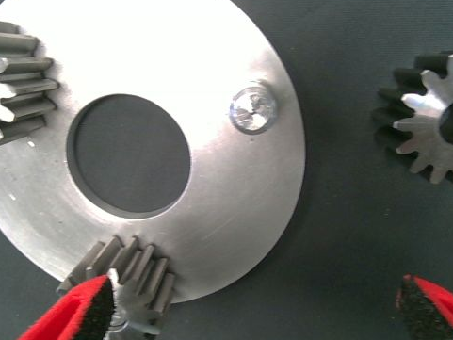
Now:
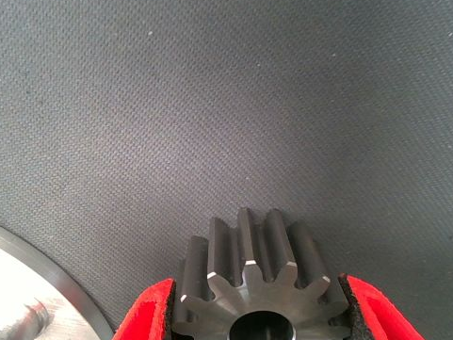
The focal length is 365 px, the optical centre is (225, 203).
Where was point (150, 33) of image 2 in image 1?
out of view
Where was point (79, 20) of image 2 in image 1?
out of view
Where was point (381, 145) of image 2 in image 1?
out of view
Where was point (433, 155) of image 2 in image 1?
out of view
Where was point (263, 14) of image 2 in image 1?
out of view
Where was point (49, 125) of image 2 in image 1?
out of view
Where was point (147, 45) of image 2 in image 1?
out of view
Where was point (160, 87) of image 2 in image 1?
out of view
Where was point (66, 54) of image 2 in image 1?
out of view
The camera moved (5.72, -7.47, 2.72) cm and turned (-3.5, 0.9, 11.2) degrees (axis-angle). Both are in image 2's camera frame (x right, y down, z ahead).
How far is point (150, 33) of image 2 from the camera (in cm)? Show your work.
Match in image 1: out of view, so can't triangulate
Estimated depth ≈ 7.7 cm
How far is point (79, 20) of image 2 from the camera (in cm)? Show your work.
Match in image 1: out of view, so can't triangulate
Estimated depth ≈ 7.5 cm
